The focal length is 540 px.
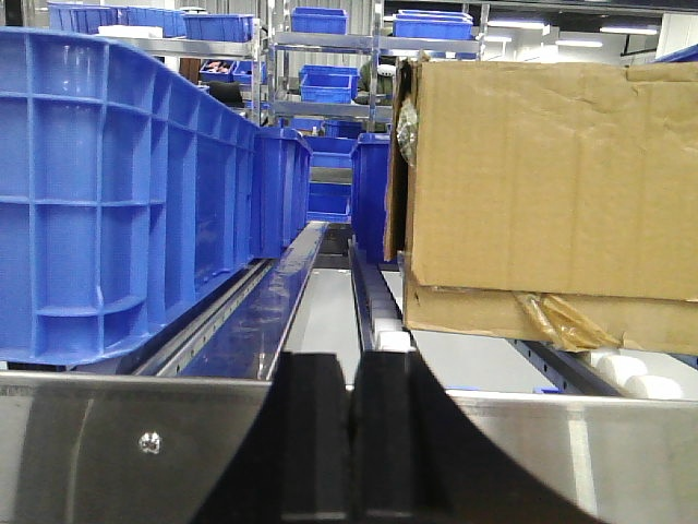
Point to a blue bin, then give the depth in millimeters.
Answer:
(110, 197), 287 millimeters

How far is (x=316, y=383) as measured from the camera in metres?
0.100

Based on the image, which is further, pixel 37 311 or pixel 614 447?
pixel 37 311

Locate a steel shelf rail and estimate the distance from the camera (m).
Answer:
[132,438], 0.197 m

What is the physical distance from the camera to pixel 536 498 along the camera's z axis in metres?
0.069

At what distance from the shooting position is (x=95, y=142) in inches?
10.69

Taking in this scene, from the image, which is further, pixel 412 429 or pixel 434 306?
pixel 434 306

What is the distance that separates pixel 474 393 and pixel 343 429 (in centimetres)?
15.6

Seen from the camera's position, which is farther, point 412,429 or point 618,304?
point 618,304

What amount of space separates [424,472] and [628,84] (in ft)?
1.207

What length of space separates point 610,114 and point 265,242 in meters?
0.490

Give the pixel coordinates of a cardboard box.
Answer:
(545, 186)

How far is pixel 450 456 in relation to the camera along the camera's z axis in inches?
3.05

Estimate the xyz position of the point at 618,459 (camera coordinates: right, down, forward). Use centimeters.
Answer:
(11.0, 8.8, 22.6)

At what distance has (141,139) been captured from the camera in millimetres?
305

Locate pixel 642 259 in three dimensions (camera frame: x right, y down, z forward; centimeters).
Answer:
(20.3, 1.0, 38.0)

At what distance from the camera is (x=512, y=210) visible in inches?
15.04

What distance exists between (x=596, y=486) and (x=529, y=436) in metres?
0.055

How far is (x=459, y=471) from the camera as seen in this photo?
0.244 feet

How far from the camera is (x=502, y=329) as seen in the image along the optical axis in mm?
399
